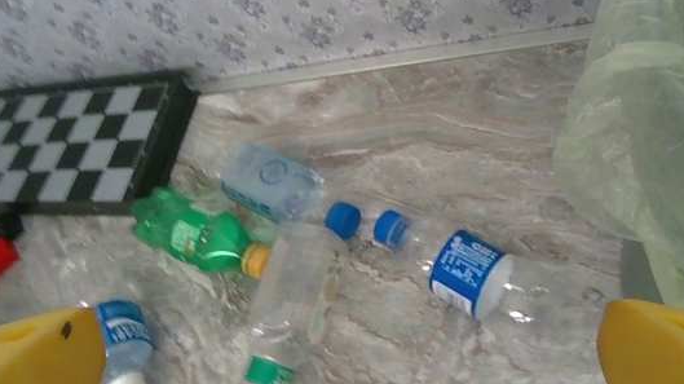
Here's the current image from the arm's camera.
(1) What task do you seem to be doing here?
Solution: I seem to be picking up empty plastic bottles, perhaps to put them in the lined bin.
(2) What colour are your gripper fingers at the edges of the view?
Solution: Yellow
(3) How big is the gap between the gripper tips and the blue-capped bottle @ (467, 273) (centimeters)? Return JSON.
Solution: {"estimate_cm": 30.0}
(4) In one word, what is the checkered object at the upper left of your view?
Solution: Chessboard
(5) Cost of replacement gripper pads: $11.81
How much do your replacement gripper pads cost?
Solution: $11.81
